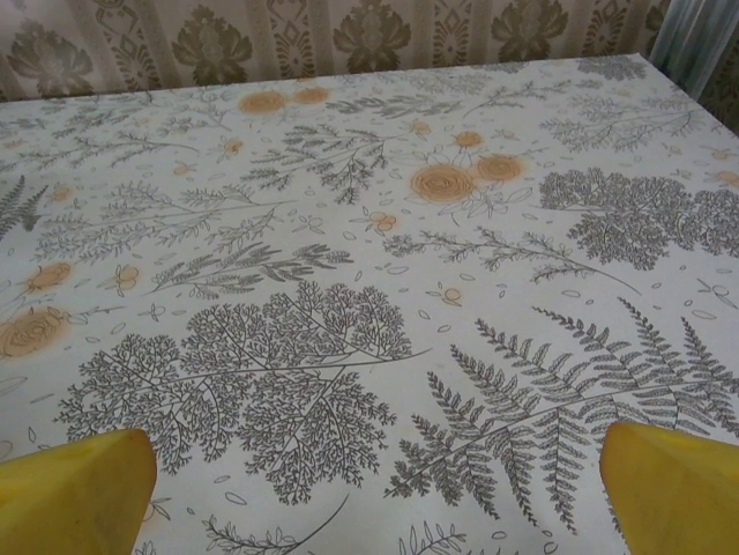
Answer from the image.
- I'd like to know which is nearer the camera: the point at (133, 125) or the point at (637, 253).
= point at (637, 253)
- I'd like to know which is nearer the camera: the point at (82, 260) or the point at (486, 153).
= point at (82, 260)
- I'd like to know which is nearer the camera: the point at (311, 430) or the point at (124, 241).
= point at (311, 430)
- How far from the camera would you say the point at (254, 245) is (inches)?
= 10.1
